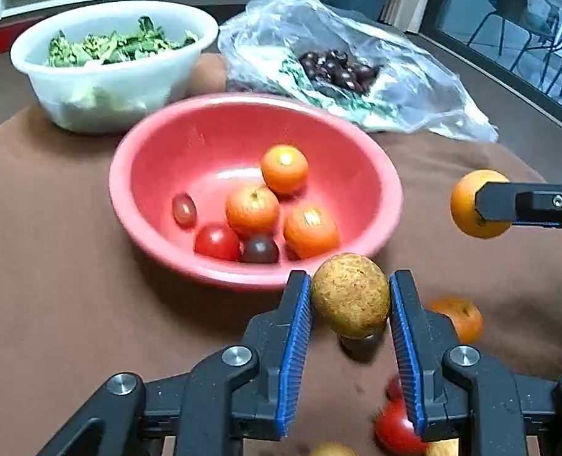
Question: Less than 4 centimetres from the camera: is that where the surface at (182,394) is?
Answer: No

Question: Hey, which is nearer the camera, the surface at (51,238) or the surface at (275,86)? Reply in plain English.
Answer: That's the surface at (51,238).

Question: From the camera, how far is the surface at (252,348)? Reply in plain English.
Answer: It's 8.9 centimetres away.

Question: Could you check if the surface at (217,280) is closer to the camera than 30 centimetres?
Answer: Yes

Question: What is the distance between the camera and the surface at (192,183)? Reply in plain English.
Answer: About 31.0 centimetres from the camera.

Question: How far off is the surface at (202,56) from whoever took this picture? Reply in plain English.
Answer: Depth: 50.2 centimetres.

